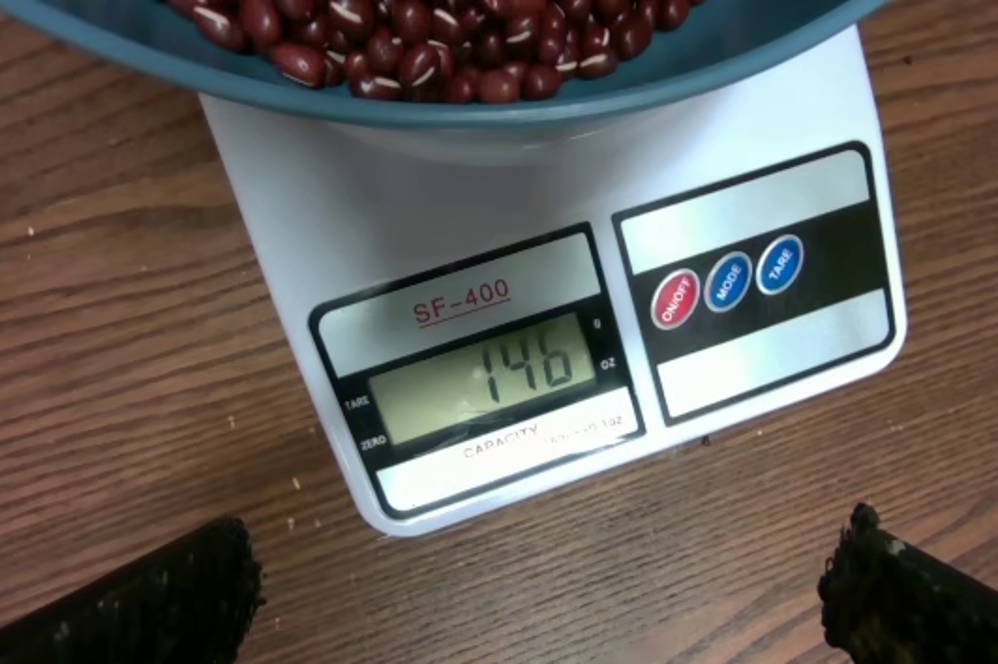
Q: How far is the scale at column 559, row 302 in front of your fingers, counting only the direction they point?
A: Approximately 6.4 centimetres.
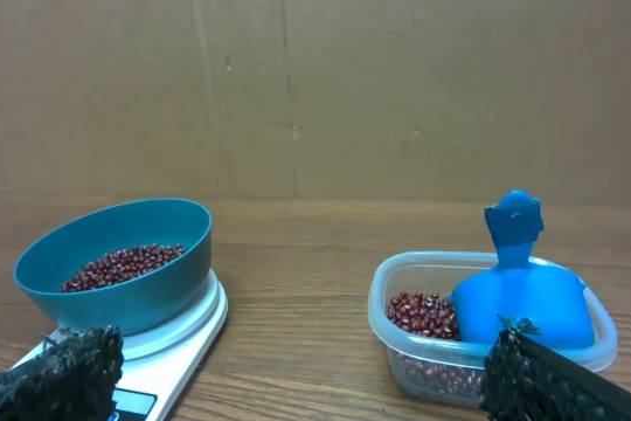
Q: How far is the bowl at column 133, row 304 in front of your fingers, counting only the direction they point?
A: Approximately 16.1 centimetres.
